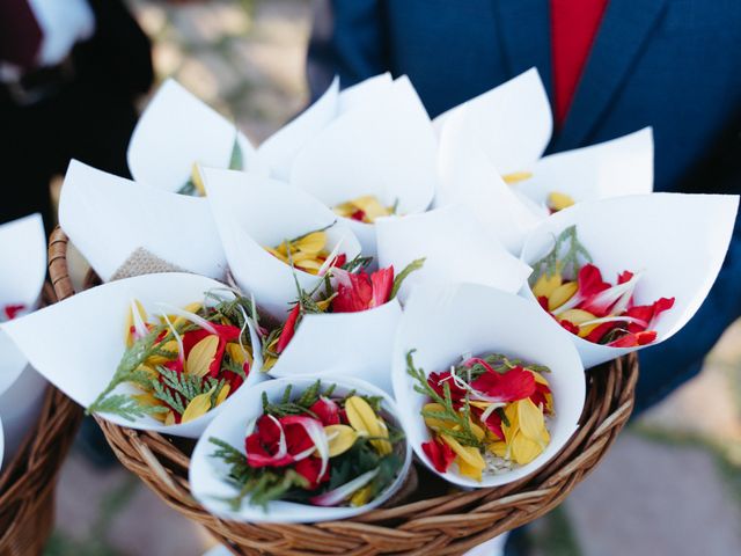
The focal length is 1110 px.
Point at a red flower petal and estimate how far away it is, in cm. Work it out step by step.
Pixel: (506, 385)
Edges: (471, 386), (534, 383)
Apparent size = sqrt((534 - 471)^2 + (386 - 383)^2) = 63 px
True size ≈ 2.4 cm
Depth = focal length * true size / apparent size = 1110 * 2.4 / 63 = 42.3 cm
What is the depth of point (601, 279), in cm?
48.1
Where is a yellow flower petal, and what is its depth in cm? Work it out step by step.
Pixel: (366, 423)
Edges: (349, 397), (389, 453)
Apparent size = sqrt((389 - 349)^2 + (453 - 397)^2) = 69 px
True size ≈ 2.6 cm
Depth = focal length * true size / apparent size = 1110 * 2.6 / 69 = 41.8 cm
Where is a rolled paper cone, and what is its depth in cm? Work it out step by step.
Pixel: (235, 431)
Edges: (189, 477), (404, 440)
Apparent size = sqrt((404 - 189)^2 + (477 - 440)^2) = 218 px
True size ≈ 7.9 cm
Depth = focal length * true size / apparent size = 1110 * 7.9 / 218 = 40.2 cm
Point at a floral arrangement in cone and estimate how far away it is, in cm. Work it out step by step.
Pixel: (315, 451)
Edges: (215, 458), (403, 437)
Apparent size = sqrt((403 - 215)^2 + (458 - 437)^2) = 189 px
True size ≈ 7.0 cm
Depth = focal length * true size / apparent size = 1110 * 7.0 / 189 = 41.1 cm
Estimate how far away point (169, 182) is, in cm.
50.6
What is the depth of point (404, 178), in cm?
49.8
